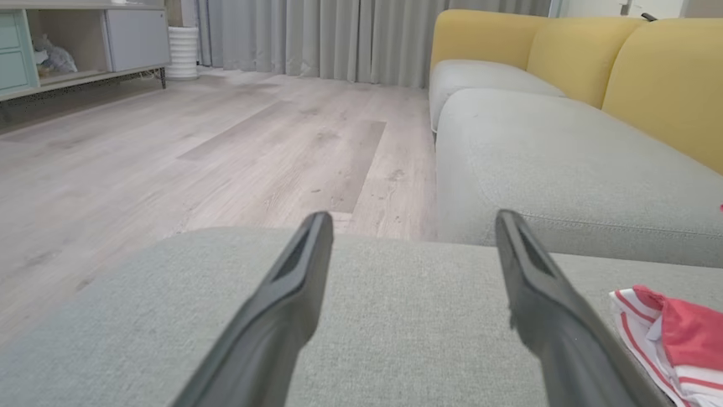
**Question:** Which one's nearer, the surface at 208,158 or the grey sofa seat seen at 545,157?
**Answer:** grey sofa seat seen at 545,157

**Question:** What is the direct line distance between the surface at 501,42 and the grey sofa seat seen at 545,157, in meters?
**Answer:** 2.13

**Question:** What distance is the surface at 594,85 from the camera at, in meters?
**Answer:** 1.49

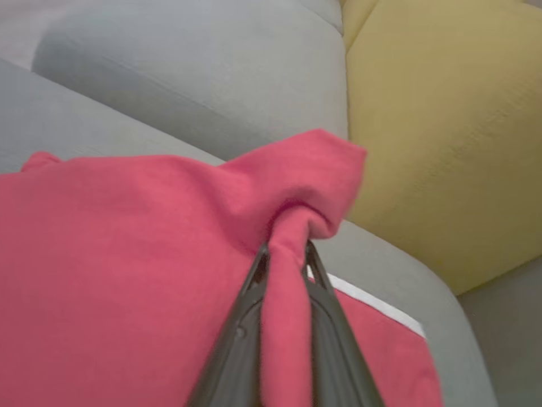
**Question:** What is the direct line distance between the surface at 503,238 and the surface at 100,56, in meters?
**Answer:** 0.67

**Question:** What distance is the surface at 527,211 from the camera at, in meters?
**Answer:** 0.36

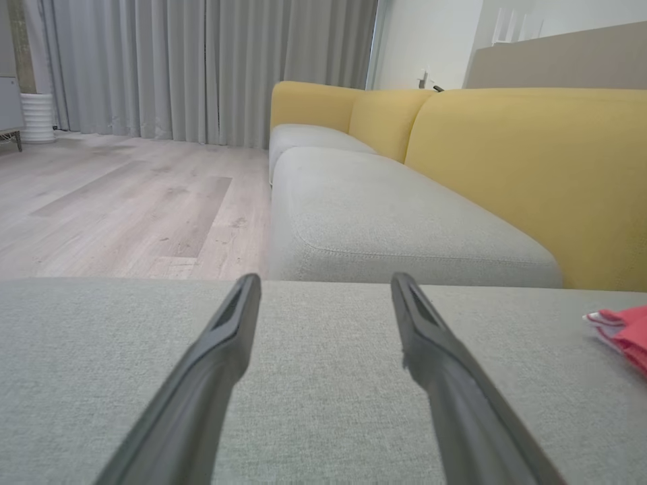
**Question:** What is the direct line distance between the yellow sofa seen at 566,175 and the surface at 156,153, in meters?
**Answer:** 2.70

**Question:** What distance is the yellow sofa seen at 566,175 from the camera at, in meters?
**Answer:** 0.72

